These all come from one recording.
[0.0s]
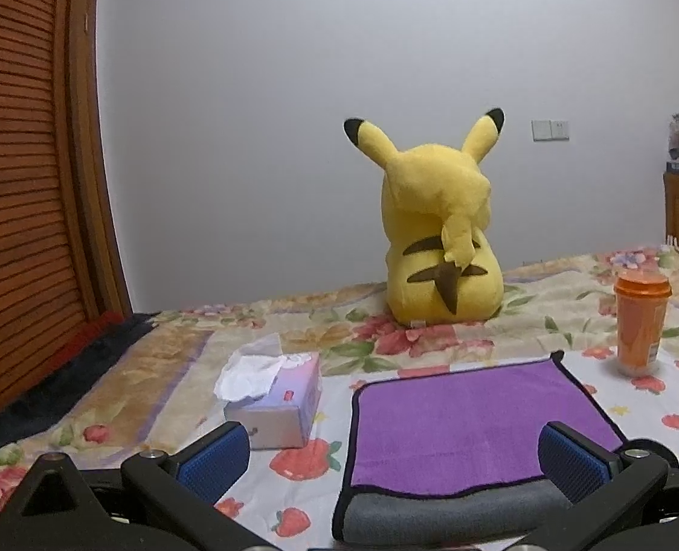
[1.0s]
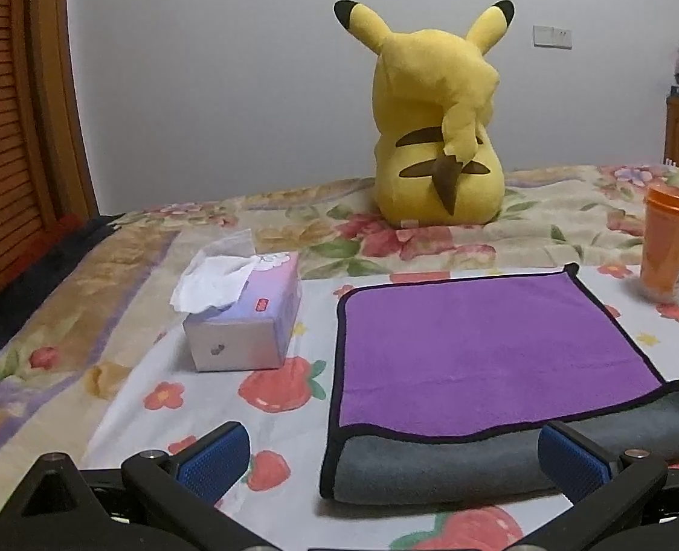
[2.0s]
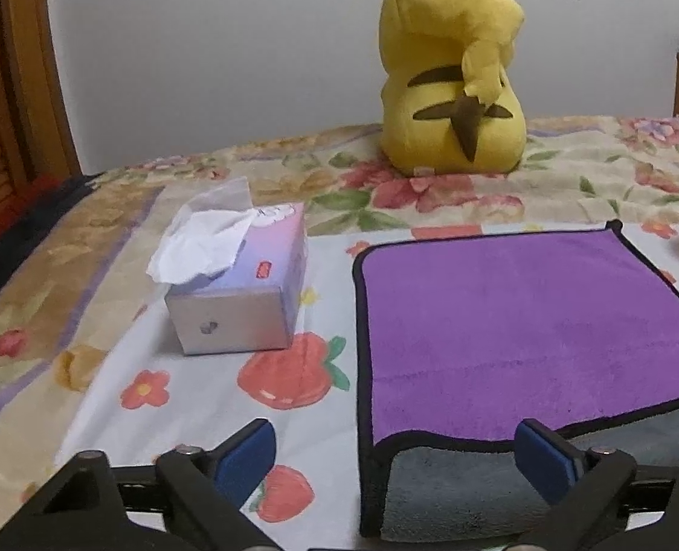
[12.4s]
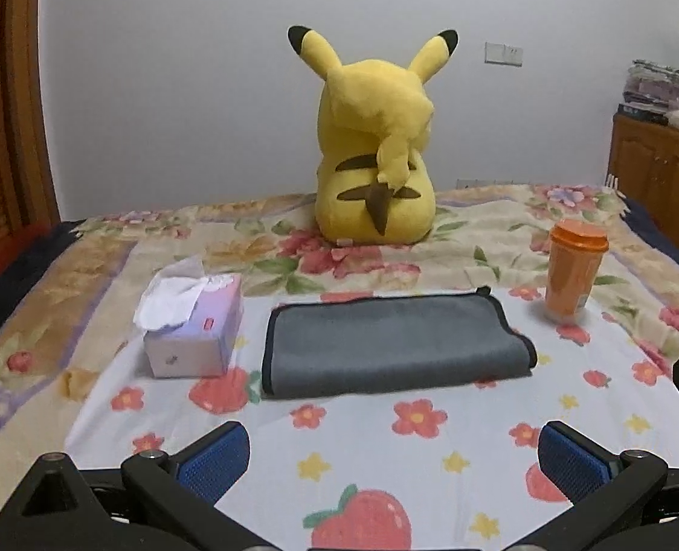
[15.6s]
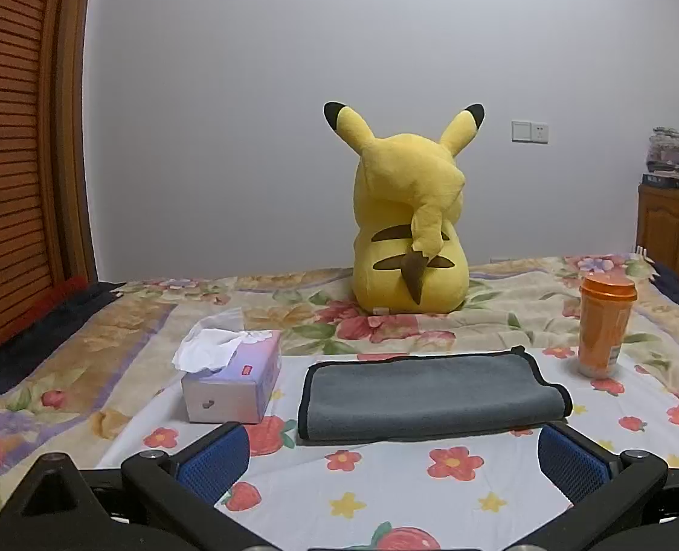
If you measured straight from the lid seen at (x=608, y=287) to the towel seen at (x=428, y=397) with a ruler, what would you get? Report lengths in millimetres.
The Euclidean distance from the lid seen at (x=608, y=287) to the towel seen at (x=428, y=397) measures 269 mm.
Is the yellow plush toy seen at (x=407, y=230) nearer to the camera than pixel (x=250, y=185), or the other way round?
Of pixel (x=250, y=185) and the yellow plush toy seen at (x=407, y=230), the lower depth value goes to the yellow plush toy seen at (x=407, y=230).
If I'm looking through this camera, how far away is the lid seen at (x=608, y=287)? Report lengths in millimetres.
From the lens, the lid seen at (x=608, y=287) is about 494 mm away.
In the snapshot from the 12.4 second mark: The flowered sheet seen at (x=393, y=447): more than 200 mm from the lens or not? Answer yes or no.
yes
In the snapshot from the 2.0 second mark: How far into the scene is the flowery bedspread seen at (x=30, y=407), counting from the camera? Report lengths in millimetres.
The flowery bedspread seen at (x=30, y=407) has a depth from the camera of 305 mm.
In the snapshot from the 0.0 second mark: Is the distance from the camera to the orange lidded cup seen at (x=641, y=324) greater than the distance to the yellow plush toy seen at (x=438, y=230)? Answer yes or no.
no
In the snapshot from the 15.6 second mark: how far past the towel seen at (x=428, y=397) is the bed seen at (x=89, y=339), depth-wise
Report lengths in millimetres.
The distance from the camera to the bed seen at (x=89, y=339) minus the distance to the towel seen at (x=428, y=397) comes out to 222 mm.
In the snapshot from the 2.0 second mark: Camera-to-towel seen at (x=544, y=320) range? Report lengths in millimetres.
Along the camera's viewing axis, the towel seen at (x=544, y=320) is 317 mm out.
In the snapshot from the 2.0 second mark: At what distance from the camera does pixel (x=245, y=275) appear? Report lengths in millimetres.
From where the picture was taken, pixel (x=245, y=275) is about 314 mm away.
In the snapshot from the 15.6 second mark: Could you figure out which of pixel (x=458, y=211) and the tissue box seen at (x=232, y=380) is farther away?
Between pixel (x=458, y=211) and the tissue box seen at (x=232, y=380), the greater distance from the camera belongs to pixel (x=458, y=211).
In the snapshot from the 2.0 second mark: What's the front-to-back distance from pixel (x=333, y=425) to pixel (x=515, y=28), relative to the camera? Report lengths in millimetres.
The distance from the camera to pixel (x=515, y=28) minus the distance to pixel (x=333, y=425) comes out to 288 mm.
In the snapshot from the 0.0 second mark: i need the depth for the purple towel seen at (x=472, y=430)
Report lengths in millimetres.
The depth of the purple towel seen at (x=472, y=430) is 453 mm.
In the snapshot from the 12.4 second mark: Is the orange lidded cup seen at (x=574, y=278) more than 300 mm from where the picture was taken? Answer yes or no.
yes
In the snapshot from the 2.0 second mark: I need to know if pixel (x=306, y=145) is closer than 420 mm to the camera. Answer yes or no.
no
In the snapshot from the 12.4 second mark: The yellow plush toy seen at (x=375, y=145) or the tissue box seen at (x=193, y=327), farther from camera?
Of the yellow plush toy seen at (x=375, y=145) and the tissue box seen at (x=193, y=327), the camera is farther from the yellow plush toy.
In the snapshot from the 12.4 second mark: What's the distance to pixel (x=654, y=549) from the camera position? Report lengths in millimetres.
Pixel (x=654, y=549) lies at roughly 46 mm from the camera.
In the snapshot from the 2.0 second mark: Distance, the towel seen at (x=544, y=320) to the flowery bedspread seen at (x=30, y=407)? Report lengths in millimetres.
A straight line from the towel seen at (x=544, y=320) to the flowery bedspread seen at (x=30, y=407) would be 430 mm long.
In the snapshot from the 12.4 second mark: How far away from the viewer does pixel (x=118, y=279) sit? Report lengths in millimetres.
Pixel (x=118, y=279) has a depth from the camera of 732 mm.
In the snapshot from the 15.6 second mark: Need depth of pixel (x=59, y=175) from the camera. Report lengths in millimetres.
By my estimate, pixel (x=59, y=175) is 853 mm from the camera.
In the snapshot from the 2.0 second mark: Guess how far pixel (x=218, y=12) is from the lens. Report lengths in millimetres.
Pixel (x=218, y=12) lies at roughly 1382 mm from the camera.
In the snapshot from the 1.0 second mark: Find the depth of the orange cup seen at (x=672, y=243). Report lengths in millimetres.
The z-distance from the camera to the orange cup seen at (x=672, y=243) is 402 mm.
